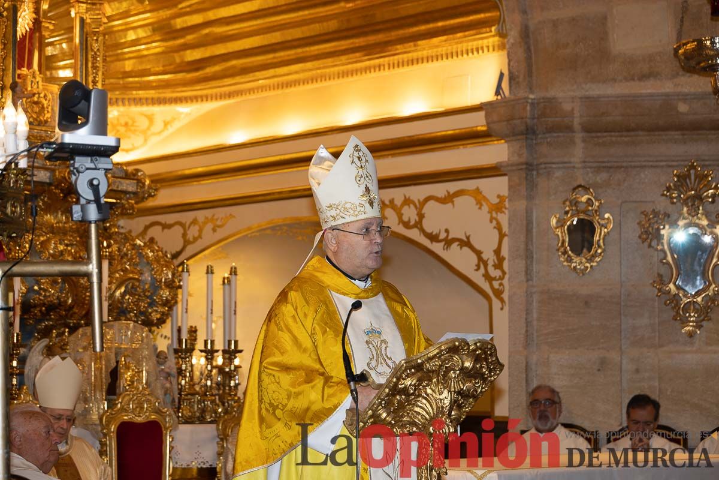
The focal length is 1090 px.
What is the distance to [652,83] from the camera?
5.74 metres

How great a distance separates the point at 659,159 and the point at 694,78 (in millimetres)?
455

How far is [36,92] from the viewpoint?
17.9 feet

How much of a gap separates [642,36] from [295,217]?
3.08m

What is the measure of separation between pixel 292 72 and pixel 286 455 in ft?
18.6

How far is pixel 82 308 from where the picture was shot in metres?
5.67

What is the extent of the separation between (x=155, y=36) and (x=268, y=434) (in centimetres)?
660

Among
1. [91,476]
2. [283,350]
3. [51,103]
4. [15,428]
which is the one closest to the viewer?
[283,350]

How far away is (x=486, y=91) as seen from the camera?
688cm

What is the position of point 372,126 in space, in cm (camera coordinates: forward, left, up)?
(733, -9, 76)

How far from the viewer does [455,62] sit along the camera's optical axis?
23.7 ft

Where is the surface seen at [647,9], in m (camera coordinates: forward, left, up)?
(5.76, -1.52, 1.21)

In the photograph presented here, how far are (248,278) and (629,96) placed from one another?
173 inches

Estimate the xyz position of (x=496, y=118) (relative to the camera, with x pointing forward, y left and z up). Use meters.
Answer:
(6.05, -0.76, 0.67)

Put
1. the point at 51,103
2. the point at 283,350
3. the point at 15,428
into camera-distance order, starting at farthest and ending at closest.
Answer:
the point at 51,103
the point at 15,428
the point at 283,350

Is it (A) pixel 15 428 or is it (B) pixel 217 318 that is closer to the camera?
(A) pixel 15 428

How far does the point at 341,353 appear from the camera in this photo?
3.21 m

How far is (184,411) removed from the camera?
228 inches

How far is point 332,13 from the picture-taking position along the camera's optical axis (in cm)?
792

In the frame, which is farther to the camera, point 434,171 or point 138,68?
point 138,68

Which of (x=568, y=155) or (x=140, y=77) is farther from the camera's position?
(x=140, y=77)

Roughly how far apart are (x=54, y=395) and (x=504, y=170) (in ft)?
9.57

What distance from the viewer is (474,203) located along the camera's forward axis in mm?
6586
